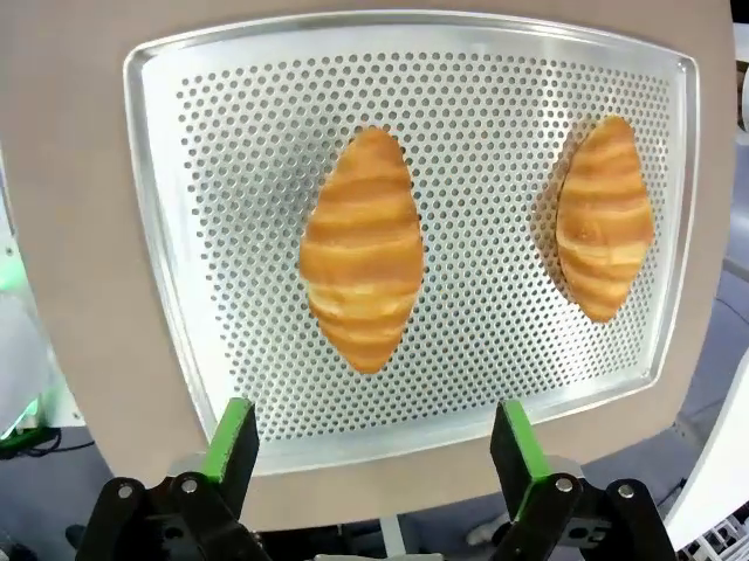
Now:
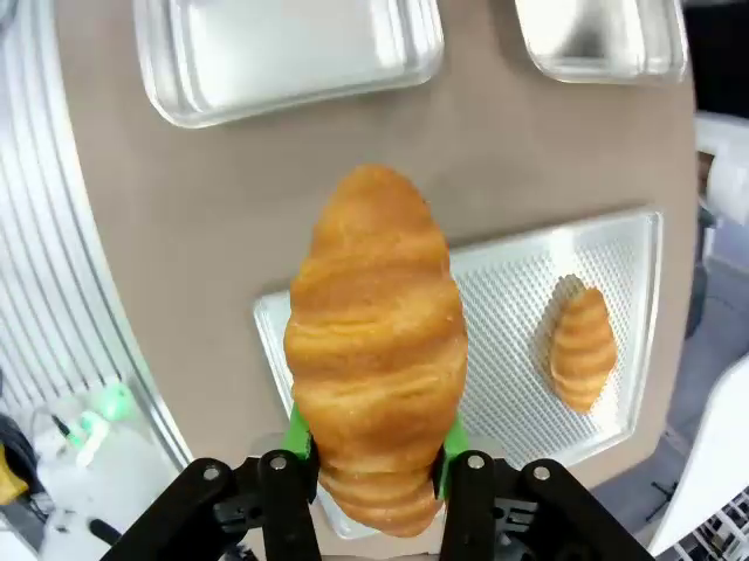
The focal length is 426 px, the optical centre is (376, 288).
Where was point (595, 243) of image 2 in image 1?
[617, 68]
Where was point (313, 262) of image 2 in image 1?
moved
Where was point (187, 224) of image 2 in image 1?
out of view
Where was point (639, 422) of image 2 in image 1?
[664, 369]
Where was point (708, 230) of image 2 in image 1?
hidden
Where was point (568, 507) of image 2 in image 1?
on the gripper
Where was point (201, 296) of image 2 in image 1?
[77, 58]
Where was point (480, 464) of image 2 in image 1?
on the gripper
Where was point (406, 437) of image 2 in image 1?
moved
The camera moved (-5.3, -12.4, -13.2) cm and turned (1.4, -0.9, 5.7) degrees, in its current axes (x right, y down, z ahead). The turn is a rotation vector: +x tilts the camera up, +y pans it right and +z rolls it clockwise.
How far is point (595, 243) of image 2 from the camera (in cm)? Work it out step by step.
In image 1: (617, 68)
Lens distortion: too large to triangulate
Depth by eye ≈ 37.3 cm
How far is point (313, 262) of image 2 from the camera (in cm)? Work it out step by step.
In image 1: it moved, so can't triangulate
Depth by eye ≈ 11.6 cm
